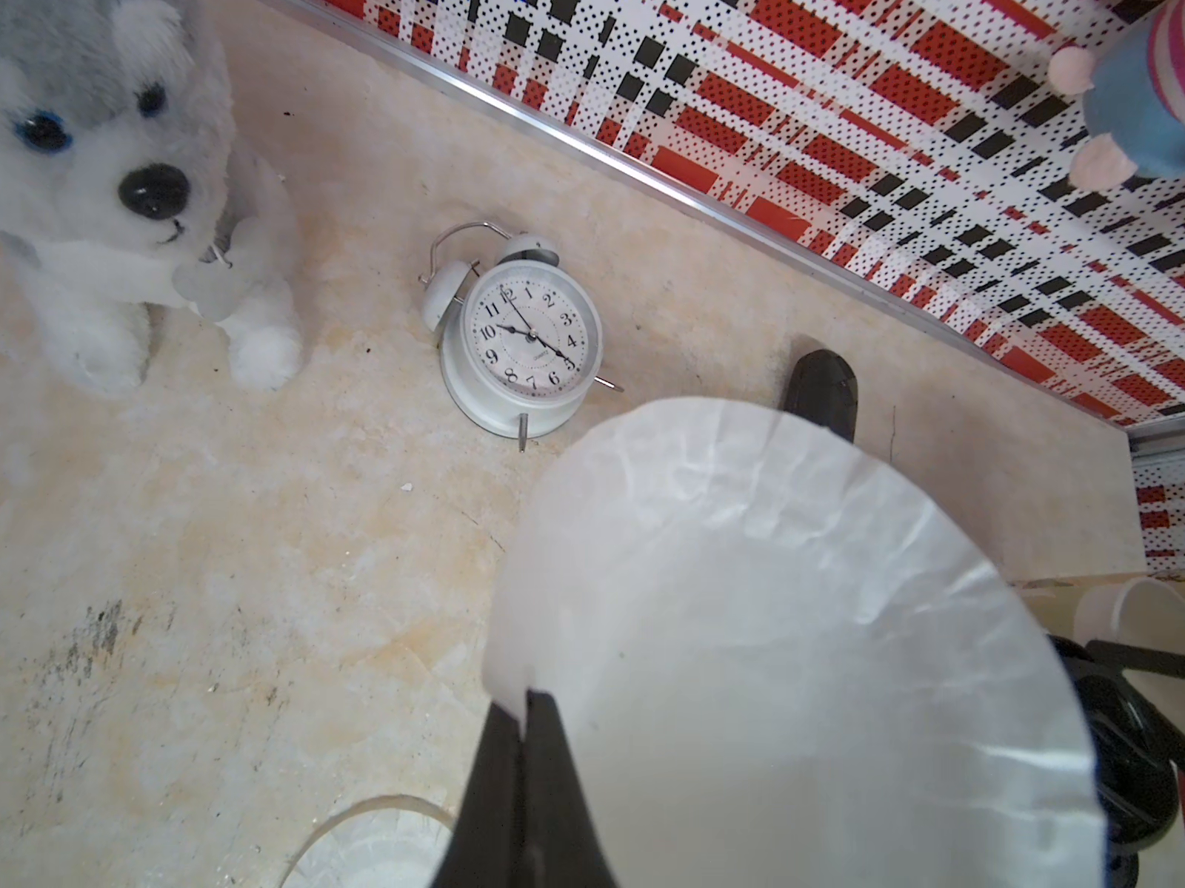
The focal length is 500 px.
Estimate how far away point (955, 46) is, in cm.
36.3
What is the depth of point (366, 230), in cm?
37.8
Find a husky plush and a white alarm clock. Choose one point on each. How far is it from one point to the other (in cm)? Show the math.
Husky plush: at (49, 109), depth ≈ 15.8 cm
White alarm clock: at (523, 337), depth ≈ 34.8 cm
Gap across the image ≈ 15.5 cm
Depth gap = 34.8 - 15.8 = 19.0 cm
Total distance = √(gap across the image² + depth gap²) = √(15.5² + 19.0²) = 24.5 cm
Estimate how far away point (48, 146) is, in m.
0.164
